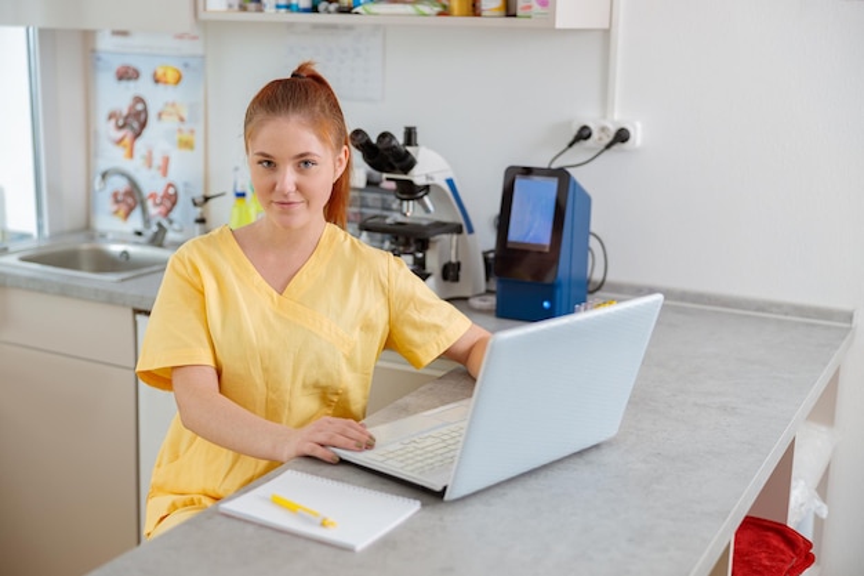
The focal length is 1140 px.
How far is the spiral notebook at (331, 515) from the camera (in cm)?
147.5
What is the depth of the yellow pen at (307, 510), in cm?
145.2
